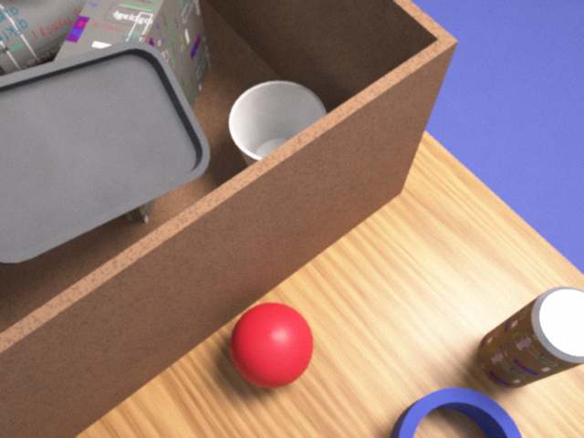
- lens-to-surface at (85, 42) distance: 45.1 centimeters.
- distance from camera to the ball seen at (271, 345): 43.4 centimeters.
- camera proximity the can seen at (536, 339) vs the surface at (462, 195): The can seen at (536, 339).
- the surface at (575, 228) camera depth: 152.6 centimeters.
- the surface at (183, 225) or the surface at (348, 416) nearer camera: The surface at (183, 225).
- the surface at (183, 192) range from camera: 56.6 centimeters.
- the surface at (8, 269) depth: 53.3 centimeters.
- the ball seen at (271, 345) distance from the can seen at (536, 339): 19.2 centimeters.
